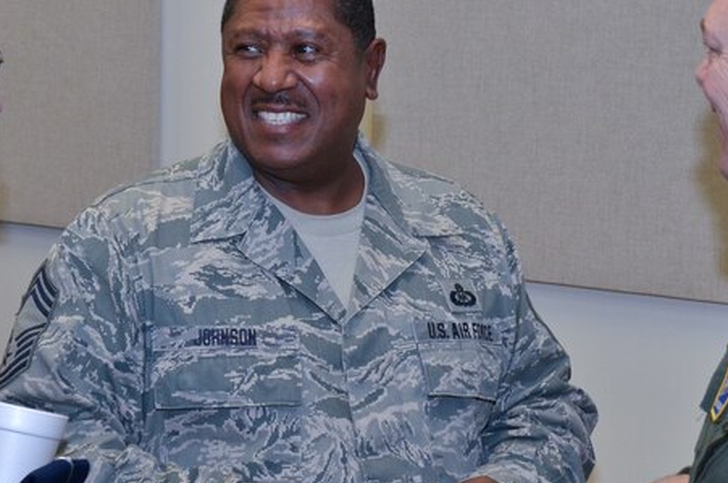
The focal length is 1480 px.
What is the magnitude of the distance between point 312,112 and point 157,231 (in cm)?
28

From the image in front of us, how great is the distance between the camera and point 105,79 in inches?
121

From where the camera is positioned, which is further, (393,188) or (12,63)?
(12,63)

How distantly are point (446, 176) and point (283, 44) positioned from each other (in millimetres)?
693

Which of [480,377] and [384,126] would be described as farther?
[384,126]

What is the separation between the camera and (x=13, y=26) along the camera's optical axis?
3.14 metres

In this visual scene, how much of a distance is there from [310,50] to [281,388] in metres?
0.50

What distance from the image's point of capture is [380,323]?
2109 mm

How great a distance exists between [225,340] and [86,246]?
236mm

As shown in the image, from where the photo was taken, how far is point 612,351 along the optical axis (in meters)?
2.72

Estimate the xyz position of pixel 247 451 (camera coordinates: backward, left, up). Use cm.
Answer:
(-201, 16, -29)

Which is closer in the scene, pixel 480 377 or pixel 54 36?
pixel 480 377

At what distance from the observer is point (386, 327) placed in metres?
2.11

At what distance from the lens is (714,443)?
1645 millimetres

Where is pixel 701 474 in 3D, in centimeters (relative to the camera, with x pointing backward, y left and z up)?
(-168, -38, -26)

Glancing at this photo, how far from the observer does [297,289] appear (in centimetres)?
209

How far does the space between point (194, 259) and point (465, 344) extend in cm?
42

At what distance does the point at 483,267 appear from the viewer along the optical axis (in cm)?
226

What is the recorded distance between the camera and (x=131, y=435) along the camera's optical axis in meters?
2.05

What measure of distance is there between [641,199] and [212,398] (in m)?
0.96

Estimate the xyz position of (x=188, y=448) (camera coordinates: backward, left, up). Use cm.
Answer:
(-203, 24, -28)
